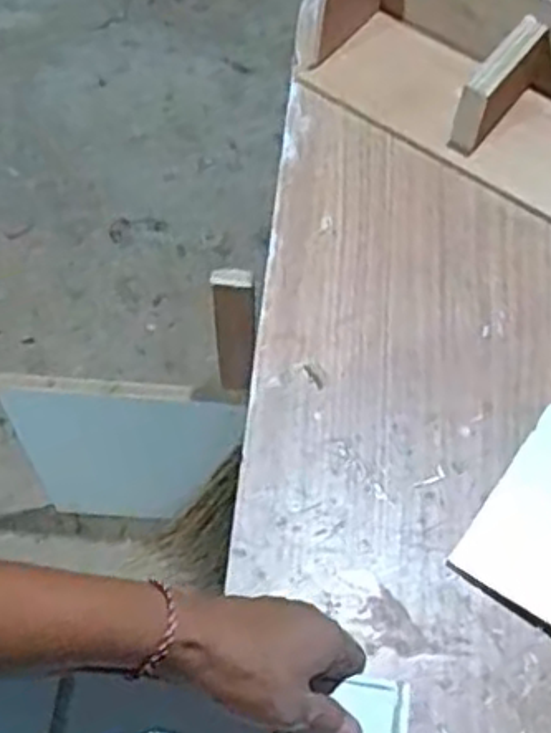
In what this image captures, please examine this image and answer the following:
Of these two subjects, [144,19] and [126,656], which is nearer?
[126,656]

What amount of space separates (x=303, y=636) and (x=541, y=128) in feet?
1.413

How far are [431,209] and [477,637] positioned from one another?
0.291 m

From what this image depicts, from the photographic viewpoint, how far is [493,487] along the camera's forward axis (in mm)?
548

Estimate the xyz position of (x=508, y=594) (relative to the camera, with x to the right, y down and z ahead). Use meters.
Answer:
(0.128, 0.126, 0.515)

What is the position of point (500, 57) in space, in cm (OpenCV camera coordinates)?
(15.0, -20.5, 64.5)

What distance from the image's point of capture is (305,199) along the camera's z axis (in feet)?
2.146

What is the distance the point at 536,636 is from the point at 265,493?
6.64 inches

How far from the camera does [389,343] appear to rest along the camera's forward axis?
599mm

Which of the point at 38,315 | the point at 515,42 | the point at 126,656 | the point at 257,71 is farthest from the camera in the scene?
the point at 257,71

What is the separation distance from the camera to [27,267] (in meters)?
1.581

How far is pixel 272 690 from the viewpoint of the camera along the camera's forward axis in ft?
1.360

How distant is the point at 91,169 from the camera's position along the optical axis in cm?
166.9

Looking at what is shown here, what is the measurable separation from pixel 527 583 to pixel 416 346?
0.162 meters

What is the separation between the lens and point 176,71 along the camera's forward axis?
5.719 feet

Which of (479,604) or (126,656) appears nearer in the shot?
(126,656)

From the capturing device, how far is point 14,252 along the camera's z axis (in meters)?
1.589

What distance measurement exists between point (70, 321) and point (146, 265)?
0.504 feet

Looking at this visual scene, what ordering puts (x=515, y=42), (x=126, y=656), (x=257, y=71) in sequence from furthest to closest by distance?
1. (x=257, y=71)
2. (x=515, y=42)
3. (x=126, y=656)

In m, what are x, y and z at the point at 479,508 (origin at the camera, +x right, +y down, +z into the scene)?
(0.117, 0.082, 0.542)

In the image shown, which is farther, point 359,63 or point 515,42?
point 359,63

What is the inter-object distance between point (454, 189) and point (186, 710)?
1.291 ft

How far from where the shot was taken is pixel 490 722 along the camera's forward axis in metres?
0.483
